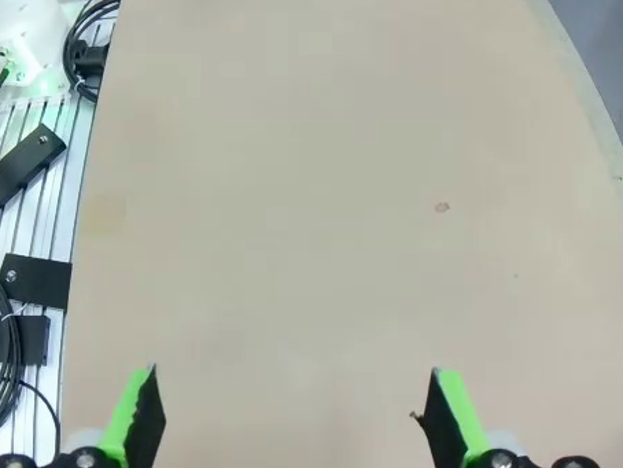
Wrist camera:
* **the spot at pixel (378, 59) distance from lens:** 56 centimetres
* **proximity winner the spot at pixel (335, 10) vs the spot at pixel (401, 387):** The spot at pixel (401, 387)
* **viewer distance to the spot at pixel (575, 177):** 51 centimetres
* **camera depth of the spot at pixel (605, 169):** 52 centimetres
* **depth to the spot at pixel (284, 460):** 36 centimetres
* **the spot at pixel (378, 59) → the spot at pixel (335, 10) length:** 10 centimetres
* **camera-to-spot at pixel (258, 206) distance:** 46 centimetres
